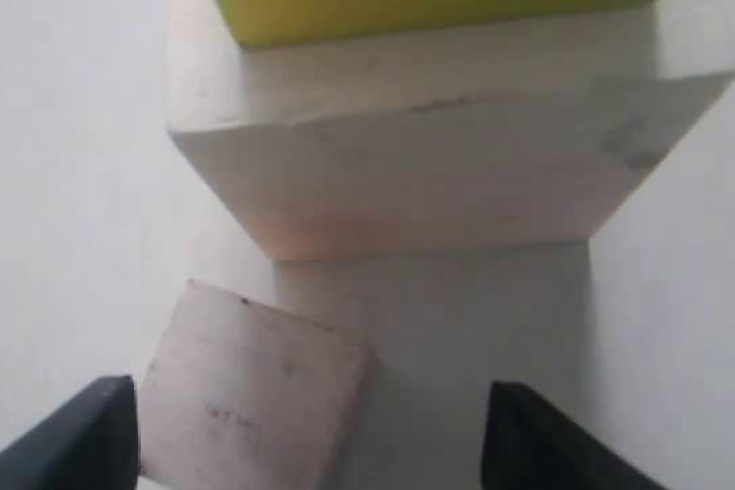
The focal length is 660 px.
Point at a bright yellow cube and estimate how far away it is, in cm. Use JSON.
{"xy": [276, 0], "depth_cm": 8.9}
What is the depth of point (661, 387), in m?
0.152
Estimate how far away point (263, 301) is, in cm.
17.1
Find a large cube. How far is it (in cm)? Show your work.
Position in the image: (510, 131)
Edge pixels: (168, 108), (705, 108)
Size in pixels = 705 - 168 = 537 px
Physical size ≈ 7.8 cm
Depth = focal length * physical size / size in pixels = 660 * 7.8 / 537 = 9.6 cm
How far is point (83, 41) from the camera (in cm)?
20.0
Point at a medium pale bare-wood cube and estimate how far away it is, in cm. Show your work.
Position in the image: (249, 393)
Edge pixels: (148, 373), (341, 444)
Size in pixels = sqrt((341 - 148)^2 + (444 - 373)^2) = 206 px
Physical size ≈ 4.0 cm
Depth = focal length * physical size / size in pixels = 660 * 4.0 / 206 = 12.8 cm
